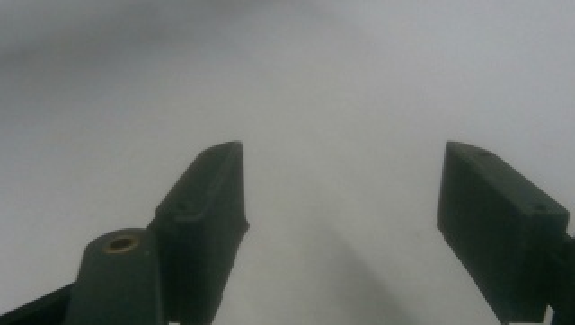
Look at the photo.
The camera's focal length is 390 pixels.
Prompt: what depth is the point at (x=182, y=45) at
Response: approx. 24.7 centimetres

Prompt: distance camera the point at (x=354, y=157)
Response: approx. 17.6 centimetres

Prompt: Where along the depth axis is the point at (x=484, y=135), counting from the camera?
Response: approx. 17.4 centimetres

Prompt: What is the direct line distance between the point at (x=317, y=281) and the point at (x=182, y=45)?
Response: approx. 17.5 centimetres

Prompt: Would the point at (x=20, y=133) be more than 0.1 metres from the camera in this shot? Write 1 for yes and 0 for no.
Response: 1

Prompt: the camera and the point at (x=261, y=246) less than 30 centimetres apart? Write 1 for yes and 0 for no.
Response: 1

